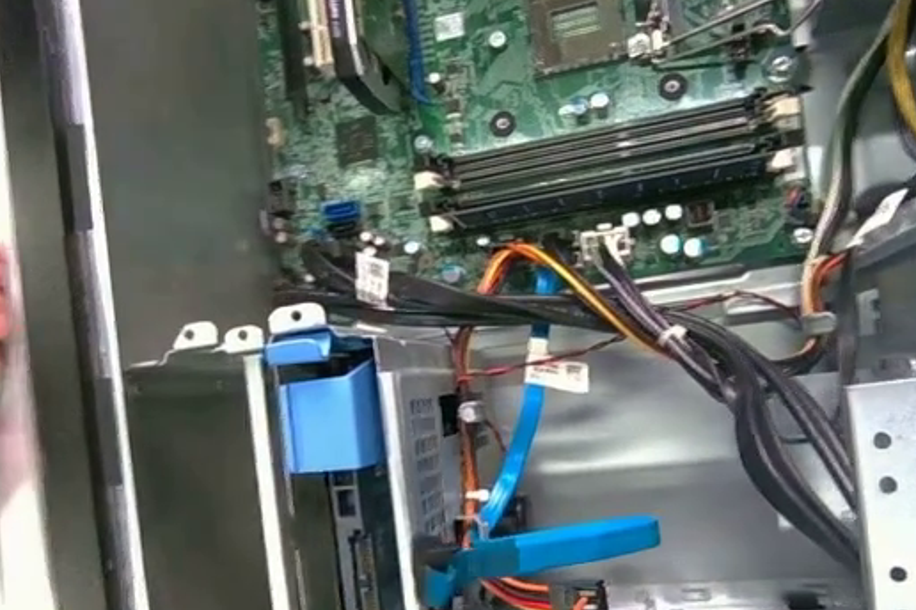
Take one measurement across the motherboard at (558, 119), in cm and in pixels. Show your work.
True size ≈ 24.3 cm
Edges: (268, 119), (799, 119)
Apparent size = 799 - 268 = 531 px
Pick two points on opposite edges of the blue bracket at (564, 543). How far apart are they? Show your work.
True size ≈ 6.8 cm
Edges: (426, 583), (653, 518)
Apparent size = √((653 - 426)² + (583 - 518)²) = 236 px
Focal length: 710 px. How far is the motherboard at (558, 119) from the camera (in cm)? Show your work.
Depth = focal length · true size / apparent size = 710 · 24.3 / 531 = 32.5 cm
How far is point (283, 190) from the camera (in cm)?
34.7
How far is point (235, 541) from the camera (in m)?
0.290
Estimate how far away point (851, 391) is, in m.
0.158
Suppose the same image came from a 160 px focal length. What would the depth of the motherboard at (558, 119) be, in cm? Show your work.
Depth = focal length · true size / apparent size = 160 · 24.3 / 531 = 7.3 cm
